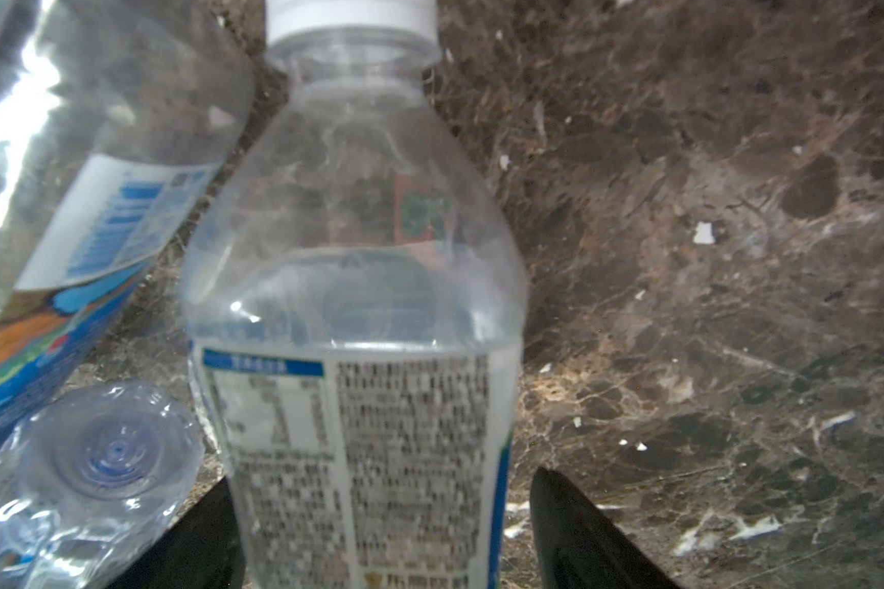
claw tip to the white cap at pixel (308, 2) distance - 10.2 cm
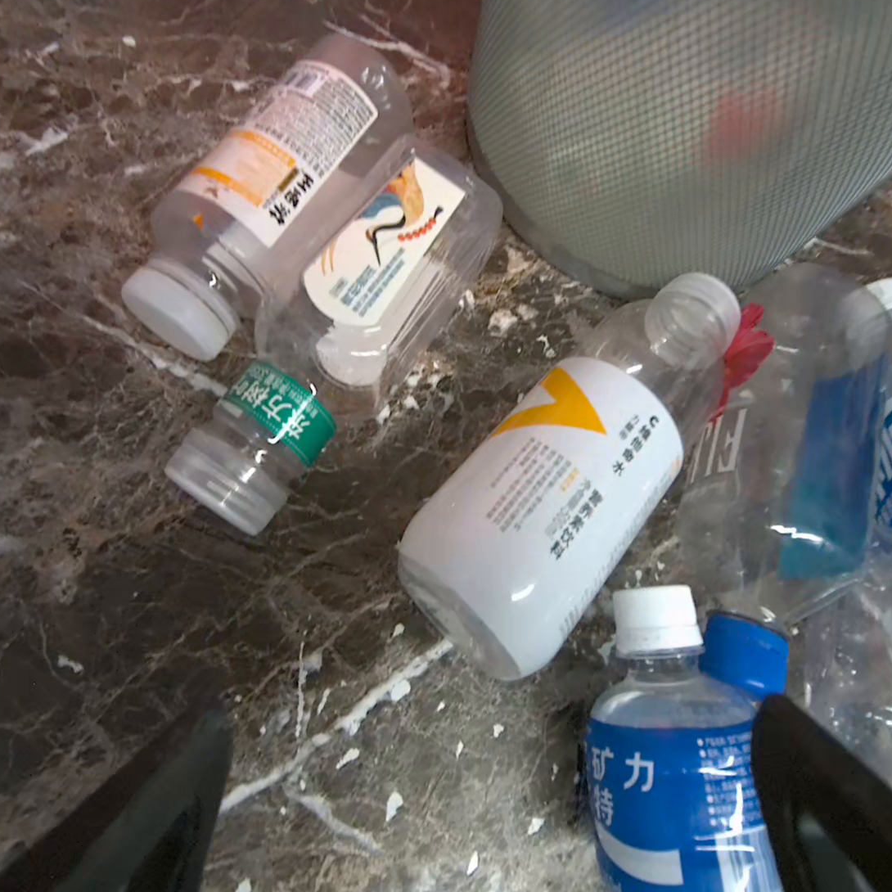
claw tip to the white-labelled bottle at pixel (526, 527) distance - 8.8 cm
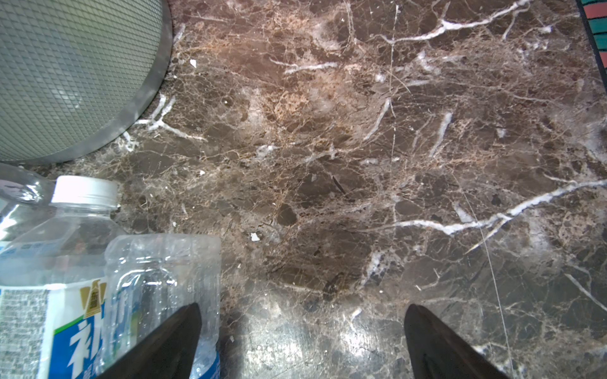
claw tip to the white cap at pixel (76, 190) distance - 15.6 cm
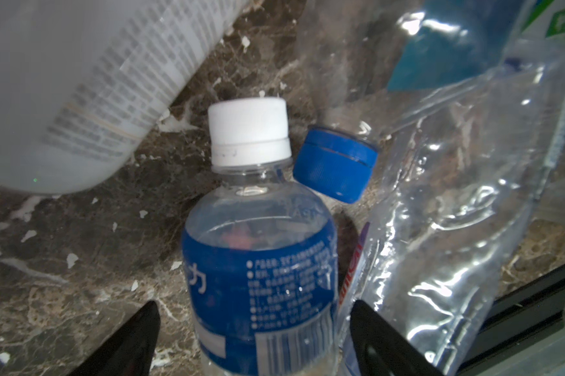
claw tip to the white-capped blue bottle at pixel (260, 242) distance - 4.5 cm
